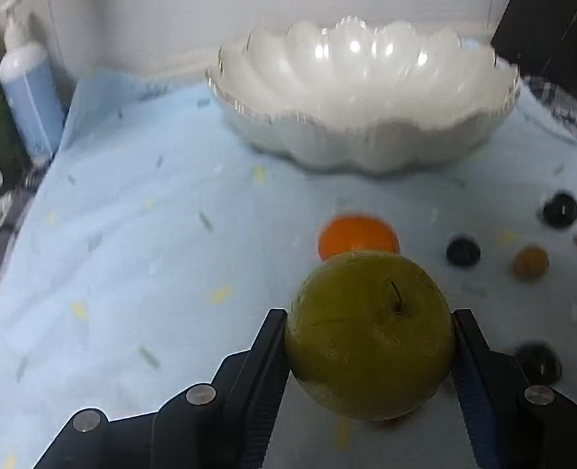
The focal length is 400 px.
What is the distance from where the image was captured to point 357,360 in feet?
0.292

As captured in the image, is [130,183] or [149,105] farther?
[149,105]

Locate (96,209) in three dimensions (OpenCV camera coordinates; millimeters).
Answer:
(-164, -19, 314)

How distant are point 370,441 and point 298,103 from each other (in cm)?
34.2

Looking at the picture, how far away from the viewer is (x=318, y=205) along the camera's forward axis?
11.42 inches

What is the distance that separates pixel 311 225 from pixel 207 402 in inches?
8.07

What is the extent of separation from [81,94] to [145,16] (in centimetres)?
11.1

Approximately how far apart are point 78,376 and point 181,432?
0.572 feet

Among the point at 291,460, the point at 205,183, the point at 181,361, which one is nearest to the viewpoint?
the point at 291,460

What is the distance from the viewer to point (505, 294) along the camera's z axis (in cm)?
21.1

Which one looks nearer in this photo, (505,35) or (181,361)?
(181,361)

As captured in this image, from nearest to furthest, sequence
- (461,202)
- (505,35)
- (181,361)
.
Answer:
1. (181,361)
2. (461,202)
3. (505,35)

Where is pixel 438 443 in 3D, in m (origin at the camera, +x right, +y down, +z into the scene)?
(0.063, 0.097, 0.157)

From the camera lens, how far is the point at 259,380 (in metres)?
0.086

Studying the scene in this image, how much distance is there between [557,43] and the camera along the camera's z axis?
365 mm

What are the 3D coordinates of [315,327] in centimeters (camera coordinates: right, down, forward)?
(0.6, 2.2, 9.6)

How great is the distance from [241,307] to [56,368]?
0.124 meters

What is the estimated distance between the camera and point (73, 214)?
31.3 cm

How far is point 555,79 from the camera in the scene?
0.392 m

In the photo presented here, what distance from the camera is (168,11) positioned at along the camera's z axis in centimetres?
39.4

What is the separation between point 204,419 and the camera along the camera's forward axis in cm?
7.3

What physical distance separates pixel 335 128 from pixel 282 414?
17.1 centimetres

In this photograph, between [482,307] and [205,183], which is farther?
[205,183]
